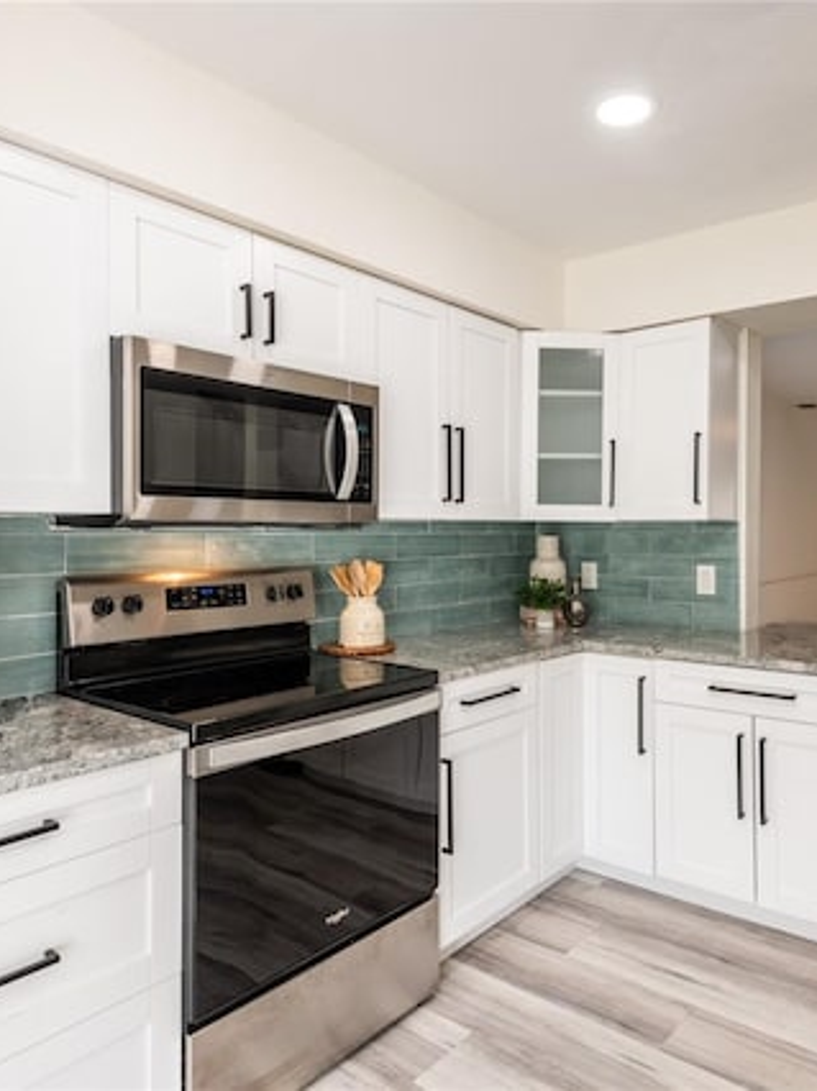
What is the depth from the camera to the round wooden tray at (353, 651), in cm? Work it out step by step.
Edges: (320, 650), (395, 648)
Physical size across the line of sight ≈ 24.4 cm
Apparent size = √((395 - 320)² + (650 - 648)²) = 75 px
Focal length ≈ 790 px
Distance = focal length · physical size / apparent size = 790 · 24.4 / 75 = 257.0 cm
